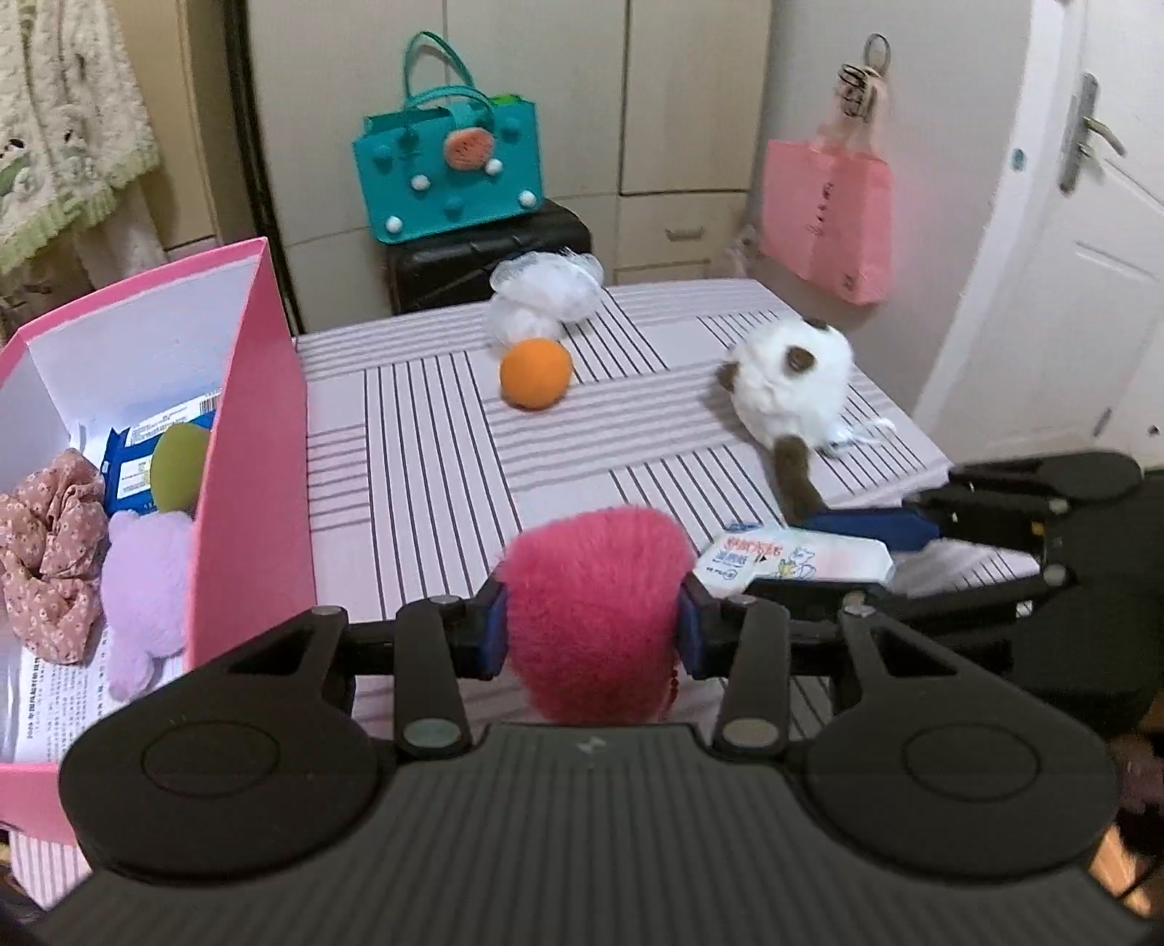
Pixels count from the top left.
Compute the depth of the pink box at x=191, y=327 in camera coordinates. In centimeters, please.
26.4 cm
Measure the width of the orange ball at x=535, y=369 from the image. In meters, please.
0.041 m
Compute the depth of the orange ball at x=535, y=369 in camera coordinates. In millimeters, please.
305 mm
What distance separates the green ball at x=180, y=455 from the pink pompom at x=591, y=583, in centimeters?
23.0 cm
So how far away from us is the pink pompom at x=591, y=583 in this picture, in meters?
0.127 m
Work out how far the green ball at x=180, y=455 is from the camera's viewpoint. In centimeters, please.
22.0 cm
